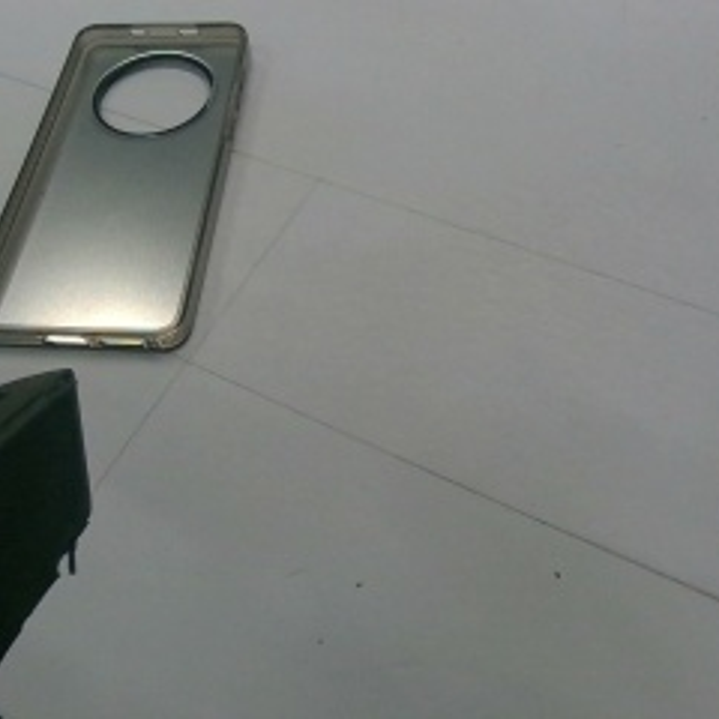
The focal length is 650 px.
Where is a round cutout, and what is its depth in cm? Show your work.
Pixel: (157, 91)
Edges: (97, 94), (211, 94)
Apparent size = 211 - 97 = 114 px
Physical size ≈ 5.2 cm
Depth = focal length · physical size / apparent size = 650 · 5.2 / 114 = 29.6 cm
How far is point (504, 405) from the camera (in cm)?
20.6
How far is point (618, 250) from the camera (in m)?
0.235
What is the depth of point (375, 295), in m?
0.230
